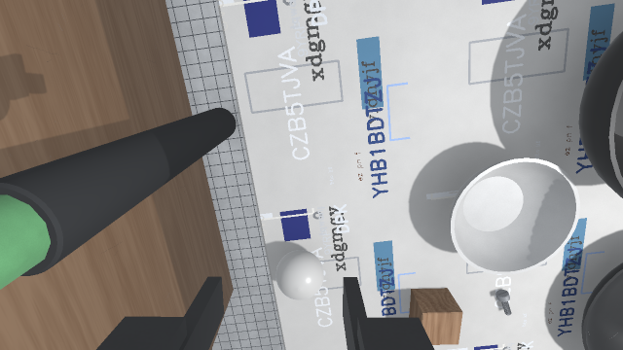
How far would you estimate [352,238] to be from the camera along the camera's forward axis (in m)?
0.300

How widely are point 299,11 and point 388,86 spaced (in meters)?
0.090

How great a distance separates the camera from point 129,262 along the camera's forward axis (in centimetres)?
55.6

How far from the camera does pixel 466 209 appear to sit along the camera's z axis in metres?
0.288

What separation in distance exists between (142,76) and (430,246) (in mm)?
655

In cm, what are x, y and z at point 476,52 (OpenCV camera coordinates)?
(12.9, -9.7, 25.3)

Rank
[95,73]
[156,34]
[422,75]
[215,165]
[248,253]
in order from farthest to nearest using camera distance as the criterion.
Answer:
[248,253] > [215,165] > [156,34] > [95,73] > [422,75]

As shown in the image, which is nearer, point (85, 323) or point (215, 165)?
point (85, 323)

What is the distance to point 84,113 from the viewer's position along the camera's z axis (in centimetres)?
49.0

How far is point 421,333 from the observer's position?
7.1 centimetres

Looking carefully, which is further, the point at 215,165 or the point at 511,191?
the point at 215,165

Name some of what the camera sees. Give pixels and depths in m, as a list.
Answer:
- bowl (514, 216): 0.289 m
- bolt (503, 298): 0.307 m
- block (437, 314): 0.283 m
- ball (300, 274): 0.266 m

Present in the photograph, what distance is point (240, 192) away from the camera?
987 mm

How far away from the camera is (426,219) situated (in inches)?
11.60

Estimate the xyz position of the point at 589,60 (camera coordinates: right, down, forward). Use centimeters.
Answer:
(22.0, -9.0, 25.5)

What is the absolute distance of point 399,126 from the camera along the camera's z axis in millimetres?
270

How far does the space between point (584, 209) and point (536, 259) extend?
2.90 inches

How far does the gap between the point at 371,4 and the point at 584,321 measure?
1.095ft
